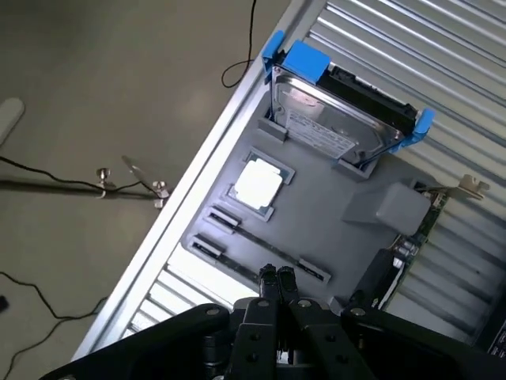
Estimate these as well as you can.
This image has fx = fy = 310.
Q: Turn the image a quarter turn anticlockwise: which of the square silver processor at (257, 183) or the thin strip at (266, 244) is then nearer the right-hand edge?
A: the thin strip
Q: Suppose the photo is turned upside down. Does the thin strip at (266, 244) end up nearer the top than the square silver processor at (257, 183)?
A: yes
